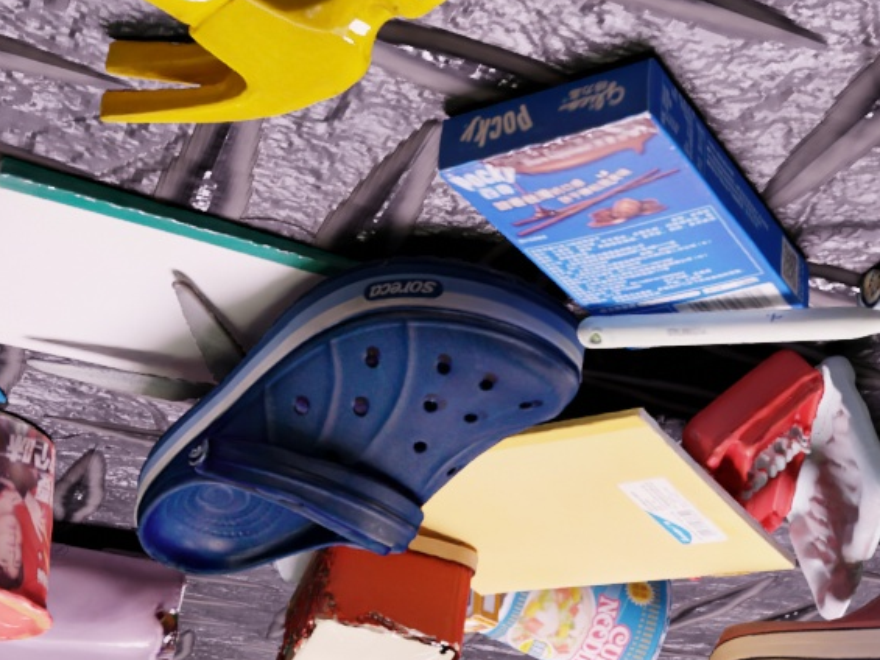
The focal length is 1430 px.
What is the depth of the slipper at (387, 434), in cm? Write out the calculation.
Edge pixels: (181, 570), (512, 278)
Physical span across the view: about 19.8 cm
Apparent span = sqrt((512 - 181)^2 + (570 - 278)^2) = 441 px
Depth = focal length * physical span / apparent span = 1430 * 19.8 / 441 = 64.2 cm
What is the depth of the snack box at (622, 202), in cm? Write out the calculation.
Edge pixels: (443, 123), (806, 304)
Physical span across the view: about 15.6 cm
Apparent span = sqrt((806 - 443)^2 + (304 - 123)^2) = 406 px
Depth = focal length * physical span / apparent span = 1430 * 15.6 / 406 = 54.9 cm
